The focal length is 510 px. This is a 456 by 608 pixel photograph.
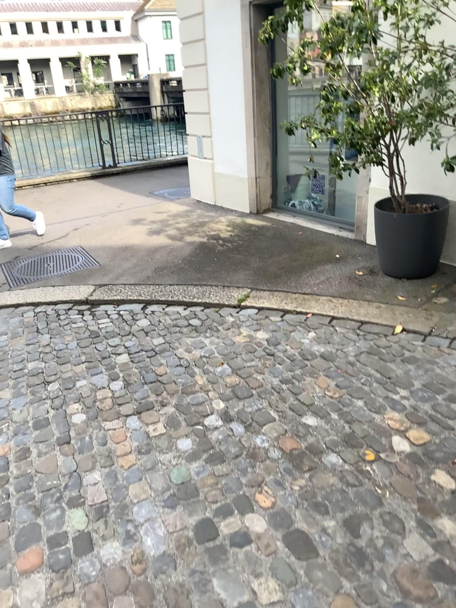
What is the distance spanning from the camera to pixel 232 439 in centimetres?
238

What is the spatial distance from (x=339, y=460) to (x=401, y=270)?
2.03m

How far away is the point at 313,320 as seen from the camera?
139 inches

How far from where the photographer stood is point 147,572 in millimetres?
1719

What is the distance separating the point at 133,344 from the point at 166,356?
33cm

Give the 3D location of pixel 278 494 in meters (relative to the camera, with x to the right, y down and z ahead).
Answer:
(0.20, 0.79, 2.02)

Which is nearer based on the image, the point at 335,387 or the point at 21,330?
the point at 335,387

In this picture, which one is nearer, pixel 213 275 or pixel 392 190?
pixel 392 190

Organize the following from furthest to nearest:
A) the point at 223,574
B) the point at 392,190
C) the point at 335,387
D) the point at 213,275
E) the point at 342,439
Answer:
the point at 213,275
the point at 392,190
the point at 335,387
the point at 342,439
the point at 223,574

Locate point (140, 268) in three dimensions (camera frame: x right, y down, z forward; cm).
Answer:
(-84, -28, 487)

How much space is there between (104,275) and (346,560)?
3.61 metres

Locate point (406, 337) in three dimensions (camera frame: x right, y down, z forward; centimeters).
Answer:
(113, 25, 319)

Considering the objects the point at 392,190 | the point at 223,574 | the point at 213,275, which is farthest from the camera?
the point at 213,275

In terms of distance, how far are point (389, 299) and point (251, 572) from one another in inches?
95.7

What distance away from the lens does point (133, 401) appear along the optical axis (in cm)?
279

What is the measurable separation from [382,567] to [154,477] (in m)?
0.98

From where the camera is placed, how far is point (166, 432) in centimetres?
250

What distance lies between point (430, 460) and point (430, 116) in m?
2.14

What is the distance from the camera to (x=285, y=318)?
3619mm

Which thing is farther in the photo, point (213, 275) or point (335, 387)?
point (213, 275)

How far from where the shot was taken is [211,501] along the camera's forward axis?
6.63 feet

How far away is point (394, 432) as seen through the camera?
231cm

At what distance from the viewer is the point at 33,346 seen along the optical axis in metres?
3.50
